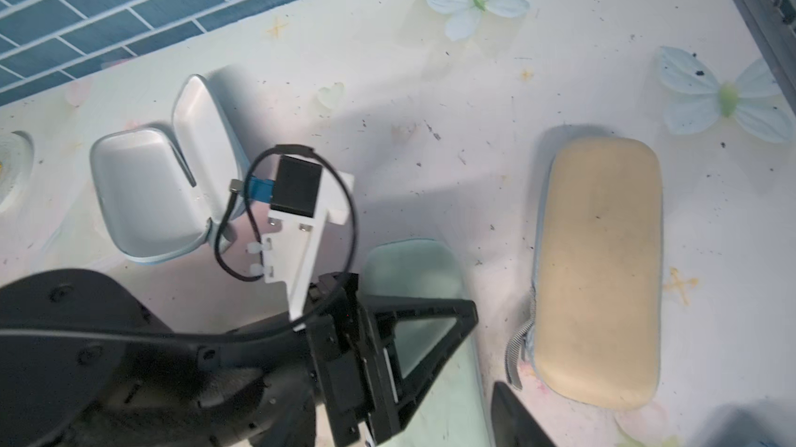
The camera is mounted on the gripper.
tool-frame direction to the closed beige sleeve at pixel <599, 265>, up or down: down
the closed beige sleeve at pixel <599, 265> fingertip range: 0.183 meters
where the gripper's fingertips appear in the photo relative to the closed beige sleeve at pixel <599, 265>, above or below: below
